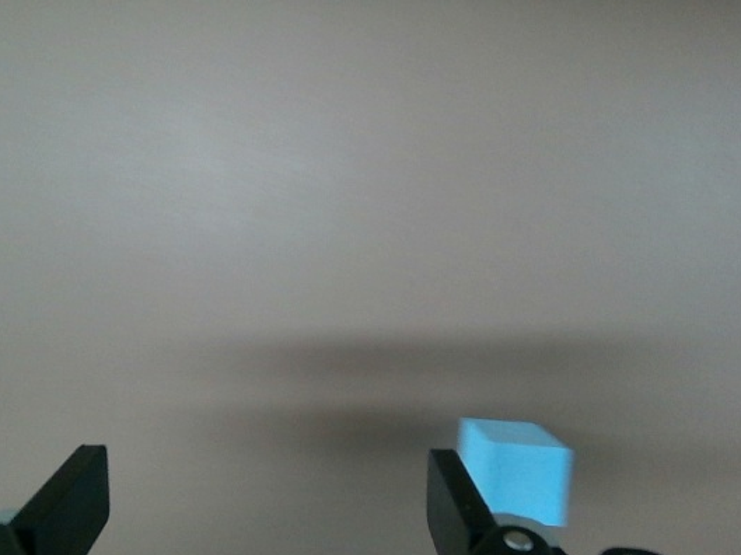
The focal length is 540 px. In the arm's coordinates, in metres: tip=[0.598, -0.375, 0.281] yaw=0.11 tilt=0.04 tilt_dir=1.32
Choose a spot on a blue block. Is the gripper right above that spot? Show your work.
Blue block: pixel (518, 467)
Going straight down, the gripper lands at: (287, 312)
Gap right in the image ~ 0.164 m
Gap up in the image ~ -0.105 m
Image right, in the arm's axes = (cos(yaw), sin(yaw)) = (cos(0.11), sin(0.11)) = (0.994, 0.110)
Image up, in the arm's axes = (-sin(yaw), cos(yaw)) = (-0.110, 0.994)
Move = gap right * image right + gap up * image up = 0.164 * (0.994, 0.110) + (-0.105) * (-0.110, 0.994) = (0.175, -0.086) m
Goal = tip + move = (0.598, -0.375) + (0.175, -0.086) = (0.773, -0.461) m
Length of the move = sqrt(0.175**2 + (-0.086)**2) = 0.195 m
Lined up (within 0.02 m)? 0.195 >= 0.02, so no
